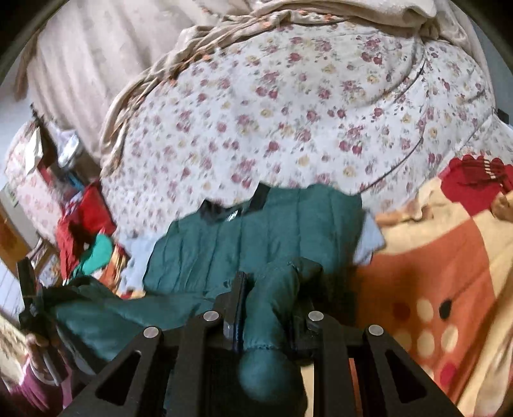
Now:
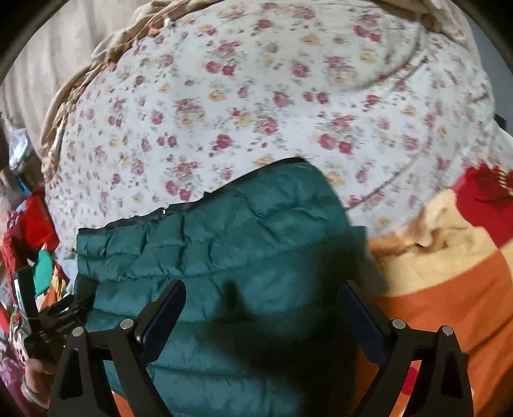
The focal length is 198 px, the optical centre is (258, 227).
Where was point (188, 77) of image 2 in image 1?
[243, 98]
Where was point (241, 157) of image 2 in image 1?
[286, 157]
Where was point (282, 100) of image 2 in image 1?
[313, 116]
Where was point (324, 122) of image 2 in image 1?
[343, 131]
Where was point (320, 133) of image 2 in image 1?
[340, 140]
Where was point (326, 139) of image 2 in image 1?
[344, 144]
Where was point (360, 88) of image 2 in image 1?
[369, 103]
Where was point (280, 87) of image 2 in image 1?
[310, 107]
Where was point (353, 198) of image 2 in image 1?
[363, 185]
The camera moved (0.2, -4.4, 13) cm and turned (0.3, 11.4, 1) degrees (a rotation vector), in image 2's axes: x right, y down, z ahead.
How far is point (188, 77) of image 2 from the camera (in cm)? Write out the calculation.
In image 1: (243, 98)
Lens distortion: too large to triangulate
Estimated depth ≈ 24.8 cm
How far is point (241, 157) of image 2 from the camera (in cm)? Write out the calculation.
In image 1: (286, 157)
Lens distortion: small
With the camera's turn undone = (286, 157) rotated by (-0.3, -11.4, -1) degrees = (245, 159)
Parallax in x = 245 − 241 = 4 px, too small to triangulate
Estimated depth ≈ 28.6 cm
